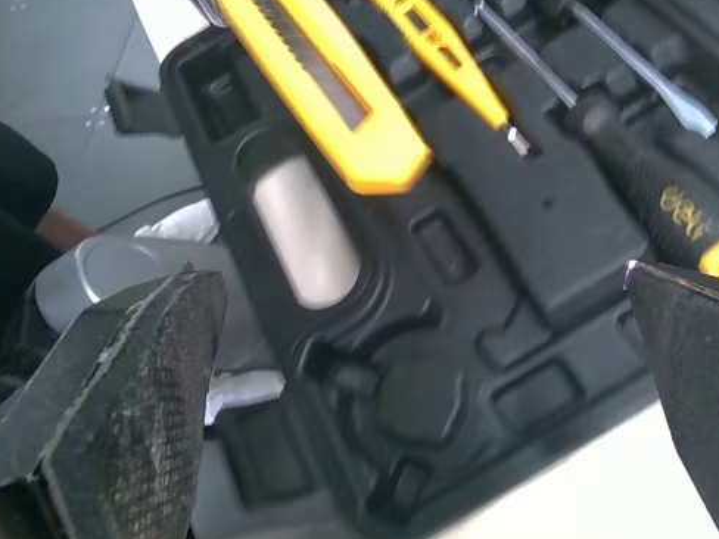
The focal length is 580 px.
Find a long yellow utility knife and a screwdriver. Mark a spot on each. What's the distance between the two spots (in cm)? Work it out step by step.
Long yellow utility knife: at (438, 44), depth ≈ 23.9 cm
Screwdriver: at (693, 226), depth ≈ 17.7 cm
Offset across the image ≈ 10.5 cm
Depth offset = 23.9 - 17.7 = 6.2 cm
Distance = sqrt(offset across the image^2 + depth offset^2) = sqrt(10.5^2 + 6.2^2) = 12.2 cm
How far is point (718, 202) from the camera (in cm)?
17.9
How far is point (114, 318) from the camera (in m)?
0.070
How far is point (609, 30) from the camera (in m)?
0.219
